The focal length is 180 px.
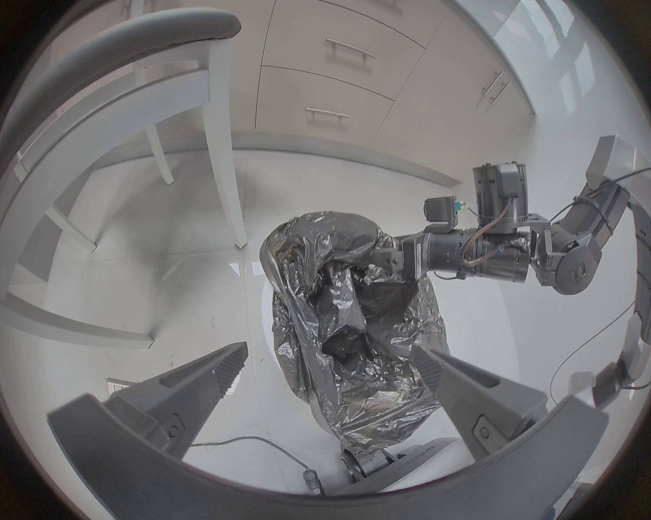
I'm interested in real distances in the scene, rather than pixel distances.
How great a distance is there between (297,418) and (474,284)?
0.92 m

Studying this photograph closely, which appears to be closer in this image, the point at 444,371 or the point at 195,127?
the point at 444,371

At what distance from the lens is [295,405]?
1.038ft

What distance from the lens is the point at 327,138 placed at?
58.5 centimetres

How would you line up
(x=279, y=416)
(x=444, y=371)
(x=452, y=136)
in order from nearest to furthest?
1. (x=444, y=371)
2. (x=279, y=416)
3. (x=452, y=136)

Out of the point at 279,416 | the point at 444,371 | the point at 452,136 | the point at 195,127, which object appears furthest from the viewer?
the point at 452,136

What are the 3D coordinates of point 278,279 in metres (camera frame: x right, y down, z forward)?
(-0.044, 0.018, 0.160)

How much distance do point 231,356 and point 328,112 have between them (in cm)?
66.7

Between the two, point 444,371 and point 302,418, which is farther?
point 302,418

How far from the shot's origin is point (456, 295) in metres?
0.62

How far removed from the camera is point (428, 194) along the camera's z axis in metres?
0.89

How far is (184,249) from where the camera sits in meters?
0.38

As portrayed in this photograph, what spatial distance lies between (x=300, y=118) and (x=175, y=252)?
56.5cm

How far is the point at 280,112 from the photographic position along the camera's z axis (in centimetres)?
46.0

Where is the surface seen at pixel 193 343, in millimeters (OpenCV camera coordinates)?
(-288, 181, 306)

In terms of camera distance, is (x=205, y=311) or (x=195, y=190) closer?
(x=205, y=311)

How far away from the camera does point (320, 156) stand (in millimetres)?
710

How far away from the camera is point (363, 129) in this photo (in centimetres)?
56.6

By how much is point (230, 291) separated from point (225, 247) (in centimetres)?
11.9

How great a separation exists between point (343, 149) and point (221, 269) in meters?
0.69

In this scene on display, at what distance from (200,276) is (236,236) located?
0.13 meters

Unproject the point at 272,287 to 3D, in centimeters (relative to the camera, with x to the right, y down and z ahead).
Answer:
(-5.2, 2.6, 16.6)

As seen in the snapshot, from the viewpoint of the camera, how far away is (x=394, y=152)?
68.6 centimetres
